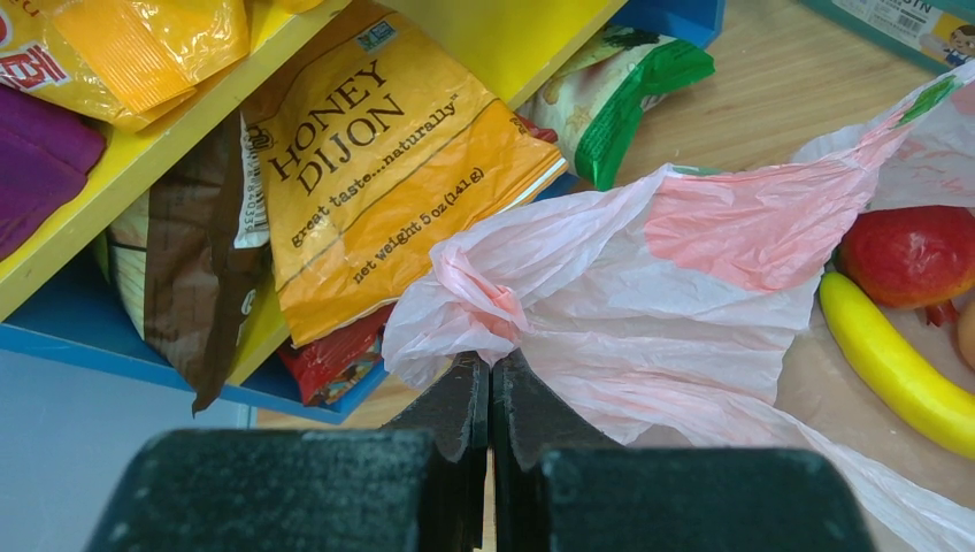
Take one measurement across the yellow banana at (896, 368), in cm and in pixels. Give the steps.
Physical size ~ 3.4 cm
Endpoints: (875, 392), (914, 350)
Apparent size = sqrt((914 - 875)**2 + (392 - 350)**2) = 57 px
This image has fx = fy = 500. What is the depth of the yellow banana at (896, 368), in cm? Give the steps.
Depth = focal length * physical size / apparent size = 500 * 3.4 / 57 = 29.8 cm
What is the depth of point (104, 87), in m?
0.180
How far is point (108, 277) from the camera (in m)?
0.259
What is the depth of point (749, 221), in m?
0.147
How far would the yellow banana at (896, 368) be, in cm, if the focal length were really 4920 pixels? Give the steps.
Depth = focal length * physical size / apparent size = 4920 * 3.4 / 57 = 293.5 cm
